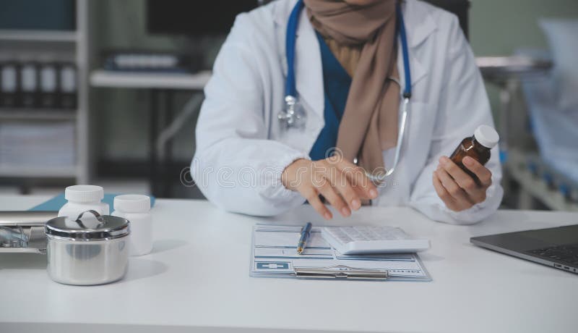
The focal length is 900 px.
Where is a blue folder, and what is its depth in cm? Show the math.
Pixel: (62, 200)
Edge pixels: (29, 209), (153, 197)
Apparent span = √((153 − 29)² + (209 − 197)²) = 125 px
True span ≈ 19.4 cm
Depth = focal length × true span / apparent span = 900 × 19.4 / 125 = 139.7 cm
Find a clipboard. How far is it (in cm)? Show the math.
Pixel: (324, 259)
Edge pixels: (251, 247), (428, 274)
Apparent span = √((428 − 251)² + (274 − 247)²) = 179 px
True span ≈ 23.6 cm
Depth = focal length × true span / apparent span = 900 × 23.6 / 179 = 118.7 cm
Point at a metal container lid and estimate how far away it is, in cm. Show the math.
Pixel: (87, 227)
Edge pixels: (45, 228), (128, 226)
Apparent span = √((128 − 45)² + (228 − 226)²) = 83 px
True span ≈ 9.9 cm
Depth = focal length × true span / apparent span = 900 × 9.9 / 83 = 107.3 cm
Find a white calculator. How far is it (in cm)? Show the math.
Pixel: (371, 240)
Edge pixels: (321, 233), (428, 245)
Apparent span = √((428 − 321)² + (245 − 233)²) = 108 px
True span ≈ 14.7 cm
Depth = focal length × true span / apparent span = 900 × 14.7 / 108 = 122.5 cm
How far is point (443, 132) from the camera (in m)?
1.784
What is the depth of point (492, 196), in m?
1.459
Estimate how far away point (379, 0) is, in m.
1.741
